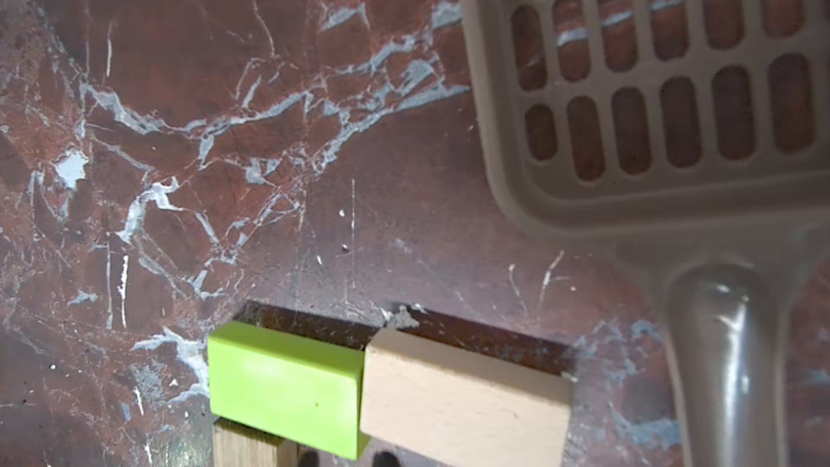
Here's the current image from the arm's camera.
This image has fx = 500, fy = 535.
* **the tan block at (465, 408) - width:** 32 mm.
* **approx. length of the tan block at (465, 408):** 59 mm.
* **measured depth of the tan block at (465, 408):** 145 mm.
